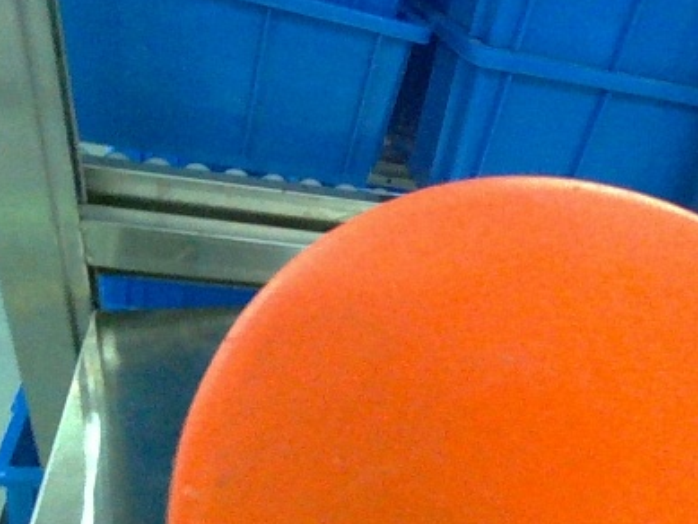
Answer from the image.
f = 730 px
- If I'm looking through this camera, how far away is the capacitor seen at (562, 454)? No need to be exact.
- Roughly 6 centimetres
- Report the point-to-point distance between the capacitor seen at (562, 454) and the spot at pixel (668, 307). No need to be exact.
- Roughly 2 centimetres
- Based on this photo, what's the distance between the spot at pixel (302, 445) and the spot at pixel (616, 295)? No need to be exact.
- Roughly 3 centimetres
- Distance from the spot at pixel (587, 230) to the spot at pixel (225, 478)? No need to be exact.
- Roughly 4 centimetres
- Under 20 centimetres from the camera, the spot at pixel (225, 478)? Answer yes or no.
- Yes
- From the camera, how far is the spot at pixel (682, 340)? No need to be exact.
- Roughly 7 centimetres
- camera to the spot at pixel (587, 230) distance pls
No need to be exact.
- Roughly 7 centimetres
